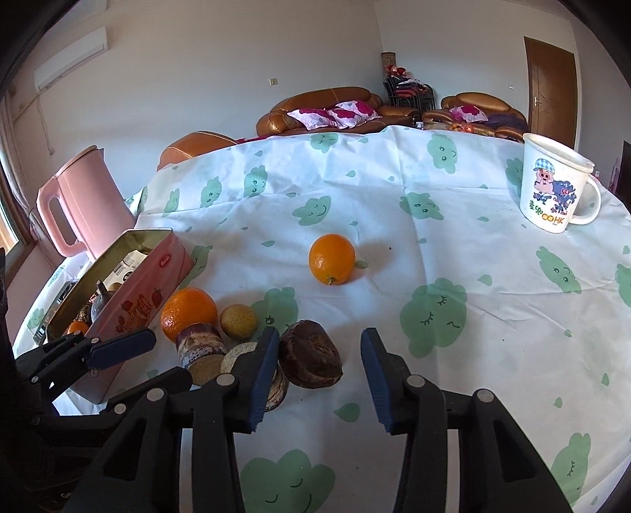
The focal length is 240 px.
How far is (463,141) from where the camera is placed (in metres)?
0.264

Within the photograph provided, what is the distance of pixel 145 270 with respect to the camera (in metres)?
0.185

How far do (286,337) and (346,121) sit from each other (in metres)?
2.693

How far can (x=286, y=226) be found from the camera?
261 millimetres

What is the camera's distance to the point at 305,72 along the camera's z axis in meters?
2.335

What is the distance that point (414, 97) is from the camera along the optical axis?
9.203 ft

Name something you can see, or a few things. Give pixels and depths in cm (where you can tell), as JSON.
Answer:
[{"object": "pink kettle", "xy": [79, 205]}, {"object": "large orange", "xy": [187, 312], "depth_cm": 14.7}, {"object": "green-patterned tablecloth", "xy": [434, 257], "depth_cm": 18.6}, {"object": "dark brown fruit", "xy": [312, 355], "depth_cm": 11.8}, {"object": "tin", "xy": [130, 308], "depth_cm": 17.1}, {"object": "white cartoon mug", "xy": [552, 186]}]

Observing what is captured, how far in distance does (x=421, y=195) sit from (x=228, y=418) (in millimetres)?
288

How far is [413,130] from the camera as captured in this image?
11.49 inches

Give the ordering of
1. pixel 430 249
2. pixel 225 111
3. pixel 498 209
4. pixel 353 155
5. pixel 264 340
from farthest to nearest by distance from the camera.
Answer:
1. pixel 225 111
2. pixel 353 155
3. pixel 498 209
4. pixel 430 249
5. pixel 264 340

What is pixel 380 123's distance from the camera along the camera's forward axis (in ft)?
7.811

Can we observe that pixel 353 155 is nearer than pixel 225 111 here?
Yes

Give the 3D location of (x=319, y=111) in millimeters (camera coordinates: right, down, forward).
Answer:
(7, -1690, 2151)

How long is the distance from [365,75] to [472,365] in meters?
4.298

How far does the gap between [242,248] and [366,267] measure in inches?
5.14

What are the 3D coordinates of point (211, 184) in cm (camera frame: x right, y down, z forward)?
(-18.7, -15.3, 37.7)

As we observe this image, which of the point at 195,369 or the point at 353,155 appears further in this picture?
the point at 353,155

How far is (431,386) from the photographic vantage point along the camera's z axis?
0.073 m
